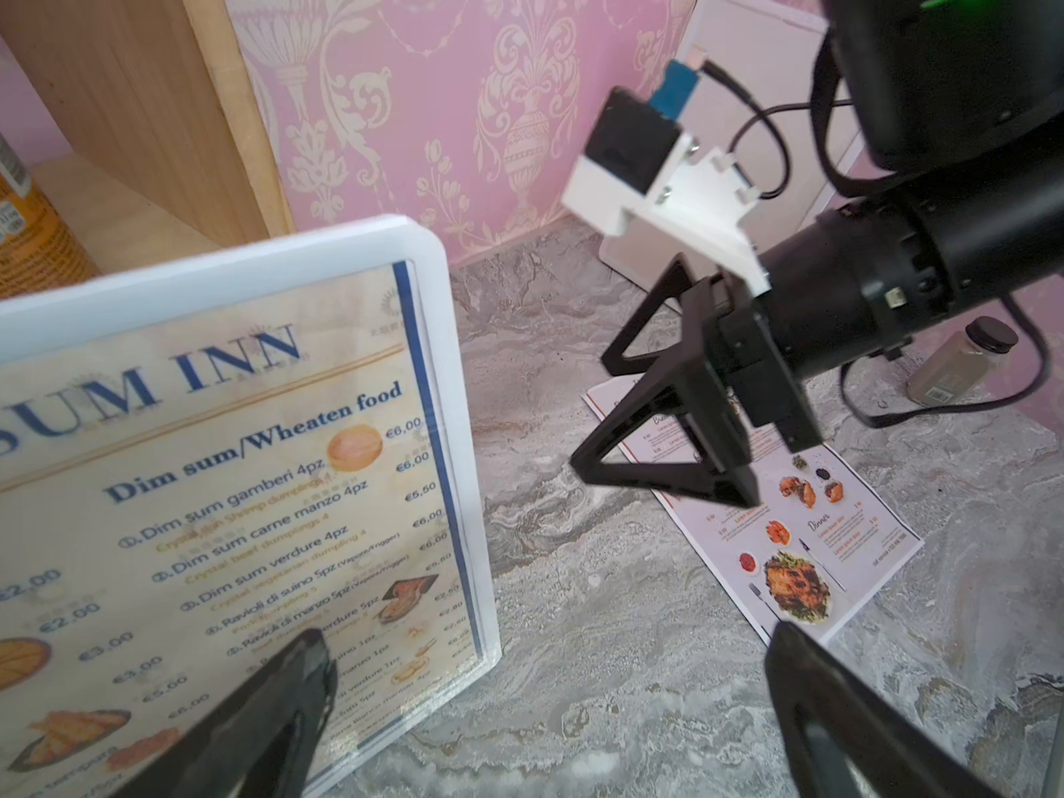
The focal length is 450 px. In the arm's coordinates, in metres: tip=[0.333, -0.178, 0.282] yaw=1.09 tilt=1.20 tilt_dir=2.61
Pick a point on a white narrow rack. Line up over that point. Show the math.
White narrow rack: pixel (445, 346)
Spot straight below the gripper: (500, 760)
Offset right in the image: about -0.036 m
Offset up in the image: about 0.092 m
Image right, in the arm's axes = (cos(yaw), sin(yaw)) = (cos(1.09), sin(1.09)) = (0.462, 0.887)
Image up, in the arm's axes = (-sin(yaw), cos(yaw)) = (-0.887, 0.462)
Move = offset right * image right + offset up * image up = -0.036 * (0.462, 0.887) + 0.092 * (-0.887, 0.462) = (-0.098, 0.011) m
Target = tip + move = (0.333, -0.178) + (-0.098, 0.011) = (0.235, -0.167) m
Length of the move = sqrt((-0.098)^2 + 0.011^2) = 0.099 m
Lined up to begin with (within 0.02 m)? 0.099 >= 0.02, so no
